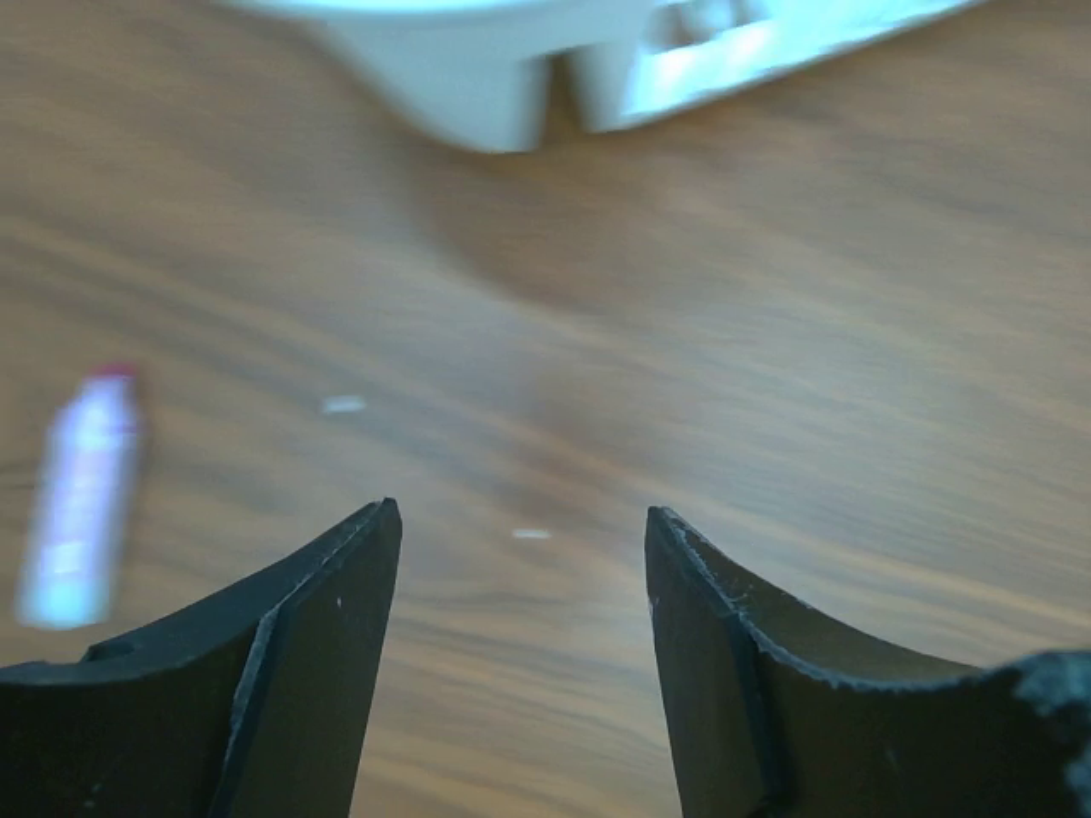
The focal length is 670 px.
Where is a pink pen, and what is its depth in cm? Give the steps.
Location: (92, 450)
Edges: (58, 627), (108, 367)
Apparent span = sqrt((108 - 58)^2 + (627 - 367)^2) = 265 px
Physical span ≈ 10.2 cm
Distance from the camera = focal length * physical span / apparent span = 670 * 10.2 / 265 = 25.8 cm
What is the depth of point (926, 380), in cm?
24.2
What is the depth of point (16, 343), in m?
0.262
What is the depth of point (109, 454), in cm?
25.0
